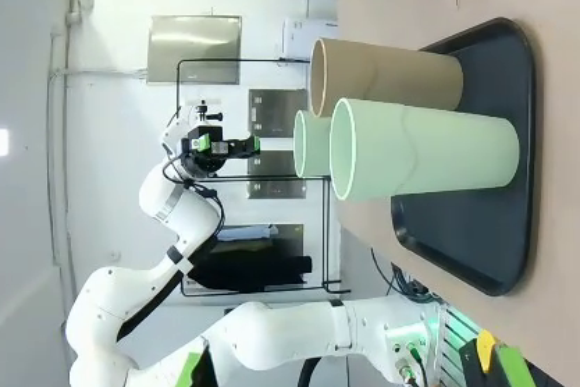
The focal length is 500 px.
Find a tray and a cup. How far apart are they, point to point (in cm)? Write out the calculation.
Tray: at (473, 233), depth ≈ 51.9 cm
Cup: at (390, 149), depth ≈ 39.5 cm
Gap in the image plane ≈ 12.1 cm
Depth gap = 51.9 - 39.5 = 12.4 cm
Straight-line distance = √(gap in the image plane² + depth gap²) = √(12.1² + 12.4²) = 17.3 cm
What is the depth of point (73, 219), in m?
3.897
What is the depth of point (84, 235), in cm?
393.2
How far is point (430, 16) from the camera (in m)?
0.612
